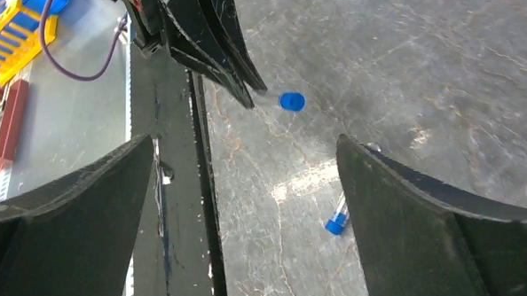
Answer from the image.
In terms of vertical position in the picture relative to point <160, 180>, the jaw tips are further up.
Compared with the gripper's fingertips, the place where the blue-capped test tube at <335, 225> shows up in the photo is lower.
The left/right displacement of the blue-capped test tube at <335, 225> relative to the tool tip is 7.6 cm right.
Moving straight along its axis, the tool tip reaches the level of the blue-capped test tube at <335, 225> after 2.6 cm.
